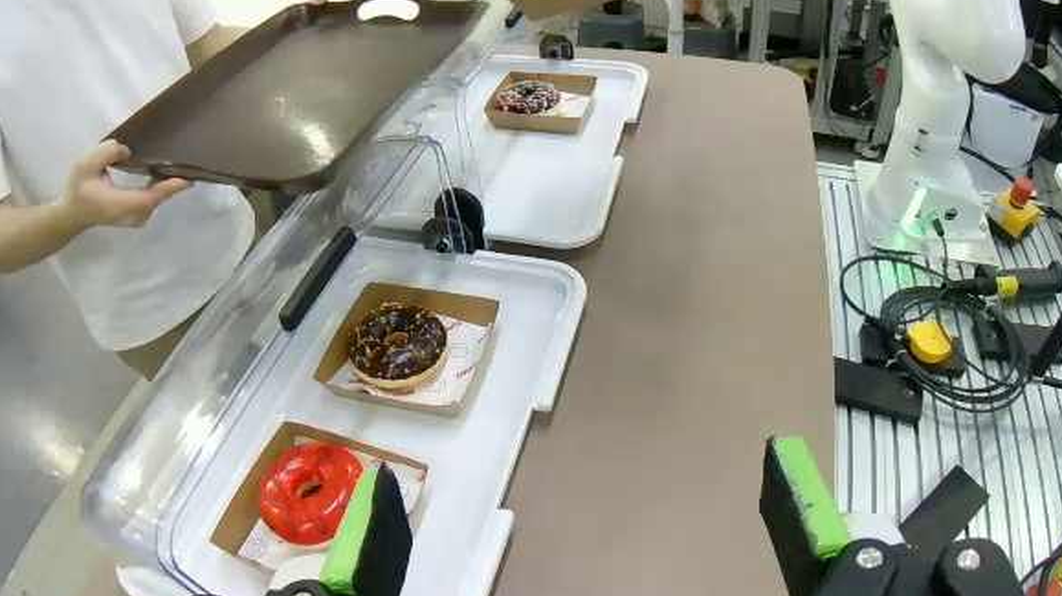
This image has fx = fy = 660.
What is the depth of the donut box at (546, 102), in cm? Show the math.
Actual size ≈ 15.4 cm
Edges: (489, 100), (591, 104)
Size in pixels = √((591 − 489)² + (104 − 100)²) = 102 px
Distance = focal length × actual size ÷ size in pixels = 660 × 15.4 ÷ 102 = 99.6 cm
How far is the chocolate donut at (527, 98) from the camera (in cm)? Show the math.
Actual size ≈ 9.2 cm
Edges: (497, 97), (560, 97)
Size in pixels = 560 − 497 = 63 px
Distance = focal length × actual size ÷ size in pixels = 660 × 9.2 ÷ 63 = 96.4 cm
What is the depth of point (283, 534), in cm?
46.5
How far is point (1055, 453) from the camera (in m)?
0.611
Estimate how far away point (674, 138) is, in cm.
95.0
